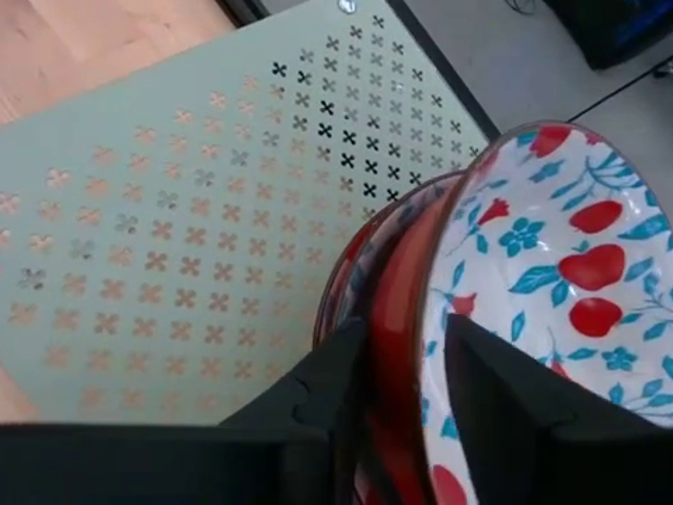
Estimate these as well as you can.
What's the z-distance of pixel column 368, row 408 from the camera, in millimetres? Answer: 95 millimetres
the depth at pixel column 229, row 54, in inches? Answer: 7.4 inches
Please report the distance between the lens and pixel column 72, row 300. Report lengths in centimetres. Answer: 14.4 centimetres
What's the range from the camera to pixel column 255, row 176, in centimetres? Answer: 17.8 centimetres
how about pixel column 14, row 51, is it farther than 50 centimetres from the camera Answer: No
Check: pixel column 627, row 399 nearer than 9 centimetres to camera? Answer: No
